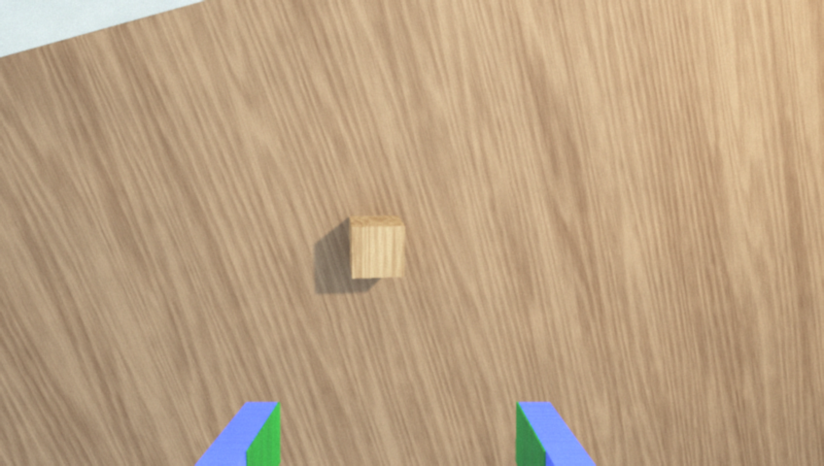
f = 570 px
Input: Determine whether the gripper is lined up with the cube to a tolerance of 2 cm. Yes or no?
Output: no
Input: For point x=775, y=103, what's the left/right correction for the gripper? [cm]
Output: right 29.7 cm
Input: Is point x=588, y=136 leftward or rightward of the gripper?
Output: right
